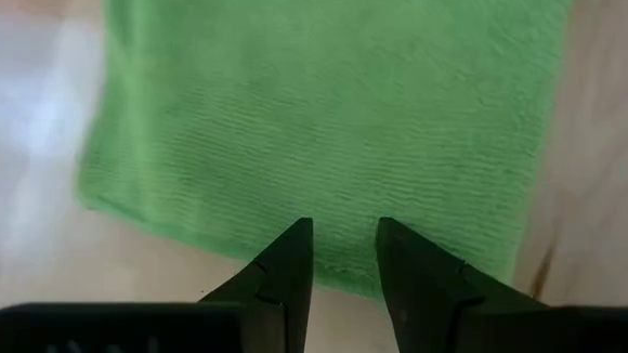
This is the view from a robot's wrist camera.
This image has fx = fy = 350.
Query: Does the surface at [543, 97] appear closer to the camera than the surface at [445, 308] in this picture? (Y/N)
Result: N.
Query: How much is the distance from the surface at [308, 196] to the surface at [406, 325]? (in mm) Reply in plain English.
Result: The surface at [308, 196] and the surface at [406, 325] are 57 millimetres apart.
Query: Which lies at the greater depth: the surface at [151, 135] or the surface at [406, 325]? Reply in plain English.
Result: Of the surface at [151, 135] and the surface at [406, 325], the camera is farther from the surface at [151, 135].
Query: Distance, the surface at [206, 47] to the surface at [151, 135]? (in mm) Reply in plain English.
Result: The distance of the surface at [206, 47] from the surface at [151, 135] is about 43 millimetres.
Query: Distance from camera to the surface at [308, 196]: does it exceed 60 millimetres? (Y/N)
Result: Y.
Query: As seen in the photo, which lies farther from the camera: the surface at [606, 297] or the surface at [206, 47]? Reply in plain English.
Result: Of the pair the surface at [606, 297] and the surface at [206, 47], the one farther out is the surface at [206, 47].
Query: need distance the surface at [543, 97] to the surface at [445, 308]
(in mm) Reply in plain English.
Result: The surface at [445, 308] lies at a distance from the surface at [543, 97] of about 78 millimetres.
